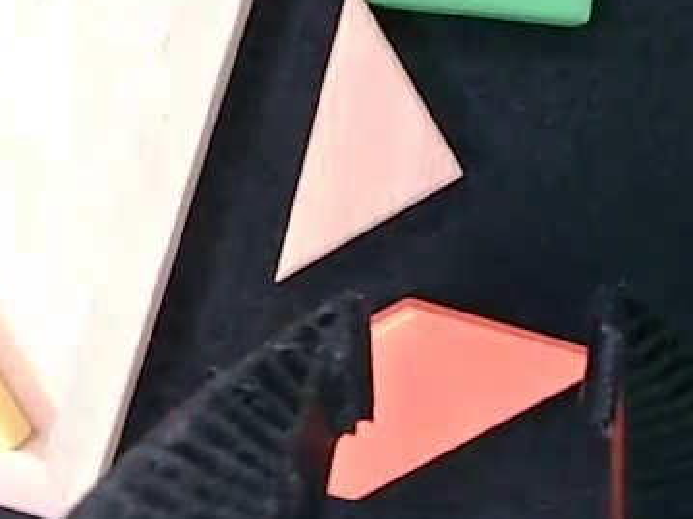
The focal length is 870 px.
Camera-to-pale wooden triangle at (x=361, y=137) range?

13.9 centimeters

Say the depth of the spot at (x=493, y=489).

15.9 centimeters

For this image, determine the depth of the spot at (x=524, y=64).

14.3 centimeters

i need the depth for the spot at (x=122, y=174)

14.5 centimeters

